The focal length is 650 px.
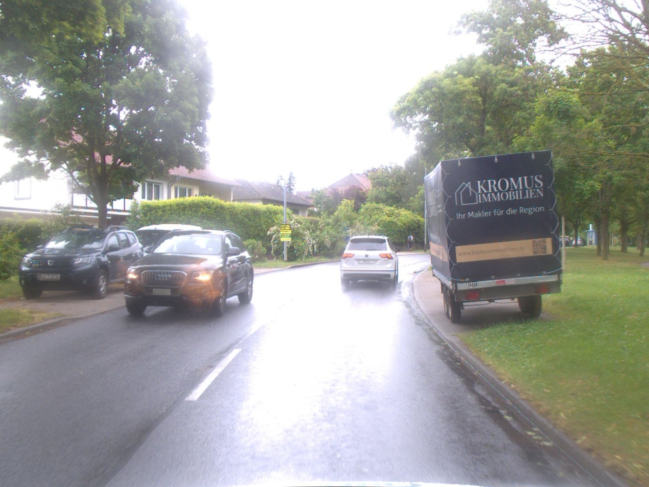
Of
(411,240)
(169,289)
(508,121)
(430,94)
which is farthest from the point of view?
(411,240)

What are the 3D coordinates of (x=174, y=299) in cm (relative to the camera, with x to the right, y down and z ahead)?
(-291, 104, 1279)

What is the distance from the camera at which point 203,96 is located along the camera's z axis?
22286 millimetres

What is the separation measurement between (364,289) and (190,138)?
8.01 metres

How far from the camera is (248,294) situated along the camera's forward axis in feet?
52.6

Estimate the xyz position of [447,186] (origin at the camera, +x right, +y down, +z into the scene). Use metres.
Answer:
(2.04, -0.89, 10.81)

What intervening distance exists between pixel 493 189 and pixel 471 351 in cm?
304

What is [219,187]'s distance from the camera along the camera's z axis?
56.7 meters

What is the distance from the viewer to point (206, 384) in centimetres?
697

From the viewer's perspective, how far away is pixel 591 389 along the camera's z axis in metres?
6.34

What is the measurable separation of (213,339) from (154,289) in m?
3.30

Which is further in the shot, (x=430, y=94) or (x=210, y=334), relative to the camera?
(x=430, y=94)

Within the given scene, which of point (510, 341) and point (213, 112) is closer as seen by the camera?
point (510, 341)

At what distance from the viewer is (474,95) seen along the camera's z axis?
109ft

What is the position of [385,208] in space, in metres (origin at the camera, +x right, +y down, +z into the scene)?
(6.19, -3.39, 66.22)

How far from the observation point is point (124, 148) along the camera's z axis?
67.4 feet

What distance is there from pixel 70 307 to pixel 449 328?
25.4 ft

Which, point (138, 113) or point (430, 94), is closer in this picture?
point (138, 113)

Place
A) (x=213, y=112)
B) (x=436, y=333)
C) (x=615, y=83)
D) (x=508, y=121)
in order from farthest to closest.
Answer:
(x=508, y=121), (x=213, y=112), (x=615, y=83), (x=436, y=333)

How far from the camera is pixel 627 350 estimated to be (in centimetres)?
782

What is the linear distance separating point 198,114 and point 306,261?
17.0m

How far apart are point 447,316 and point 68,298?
8671 mm

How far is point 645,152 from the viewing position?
14152 mm
